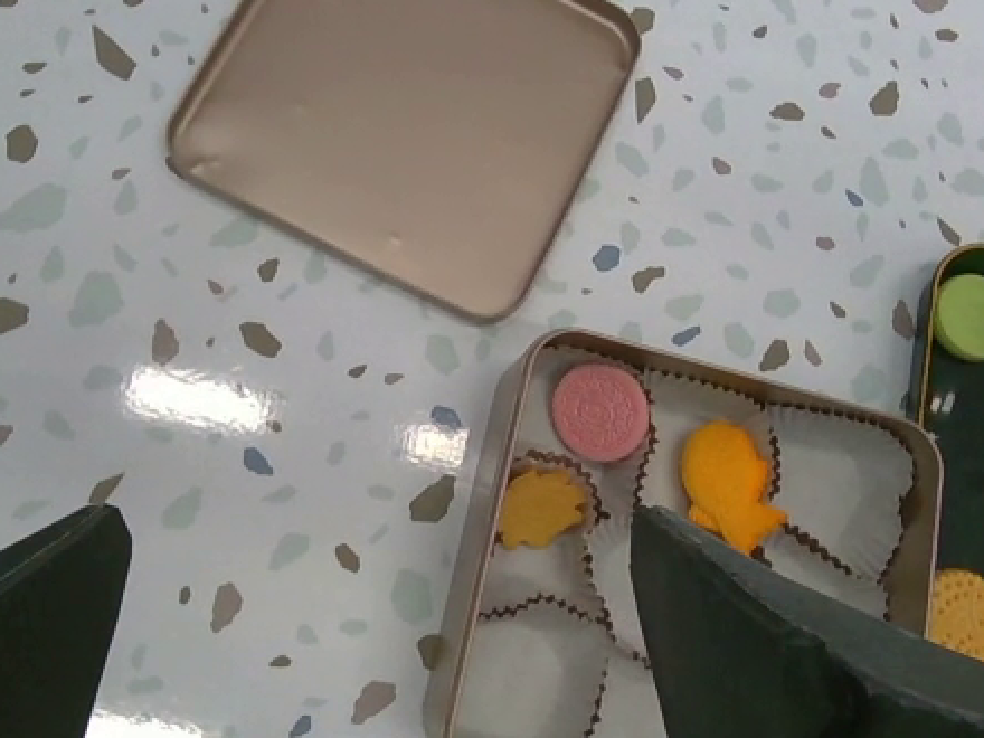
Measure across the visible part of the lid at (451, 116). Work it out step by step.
Physical span ≈ 18.7 cm
Edges: (237, 9), (577, 179)
Span in the image = √((577 − 237)² + (179 − 9)²) = 380 px
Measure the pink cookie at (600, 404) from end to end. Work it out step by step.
Physical span ≈ 4.3 cm
Edges: (600, 363), (600, 461)
Span in the image = 461 − 363 = 98 px
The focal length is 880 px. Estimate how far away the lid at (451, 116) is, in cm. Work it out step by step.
Depth = focal length × physical span / span in the image = 880 × 18.7 / 380 = 43.3 cm
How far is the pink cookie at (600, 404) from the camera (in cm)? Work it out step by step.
Depth = focal length × physical span / span in the image = 880 × 4.3 / 98 = 38.6 cm
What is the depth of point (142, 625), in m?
0.364
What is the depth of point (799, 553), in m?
0.378
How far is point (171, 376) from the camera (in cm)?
38.7
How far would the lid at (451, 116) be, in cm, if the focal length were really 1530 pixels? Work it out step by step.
Depth = focal length × physical span / span in the image = 1530 × 18.7 / 380 = 75.3 cm
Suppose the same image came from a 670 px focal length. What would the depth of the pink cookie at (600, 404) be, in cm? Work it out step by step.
Depth = focal length × physical span / span in the image = 670 × 4.3 / 98 = 29.4 cm
